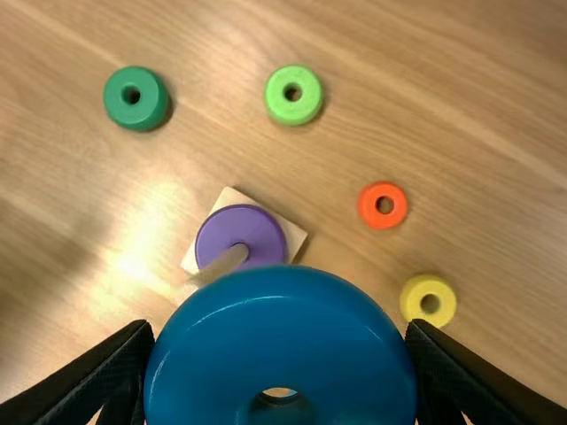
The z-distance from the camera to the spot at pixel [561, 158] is 31.3 centimetres.
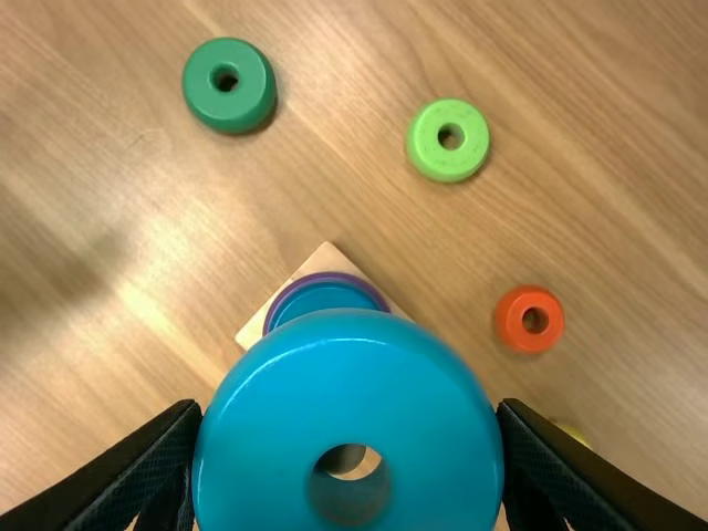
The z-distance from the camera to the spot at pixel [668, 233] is 29.3 centimetres.
